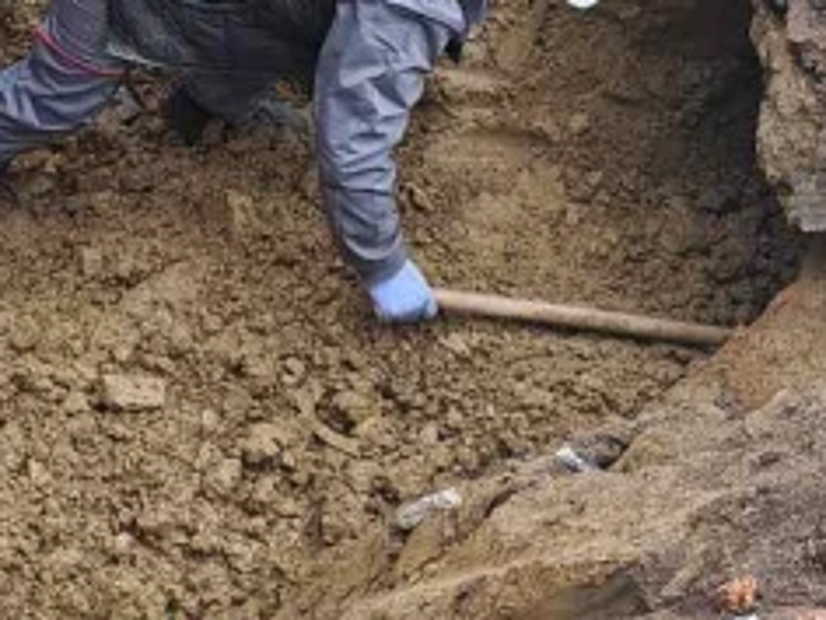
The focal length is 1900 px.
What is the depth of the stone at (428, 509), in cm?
398.2
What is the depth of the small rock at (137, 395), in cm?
422.7
